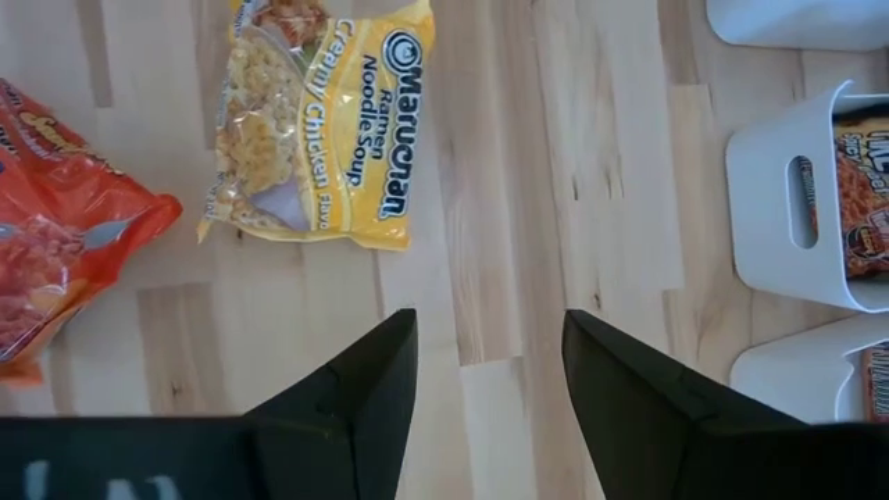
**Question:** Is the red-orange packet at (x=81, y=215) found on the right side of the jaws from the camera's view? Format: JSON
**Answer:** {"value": false}

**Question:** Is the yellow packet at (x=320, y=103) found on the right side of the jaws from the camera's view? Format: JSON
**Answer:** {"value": false}

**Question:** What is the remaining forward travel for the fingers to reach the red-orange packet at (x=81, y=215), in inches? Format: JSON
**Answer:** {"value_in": 3.8}

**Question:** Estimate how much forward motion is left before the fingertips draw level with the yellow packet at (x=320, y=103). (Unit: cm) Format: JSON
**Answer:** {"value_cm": 14.6}

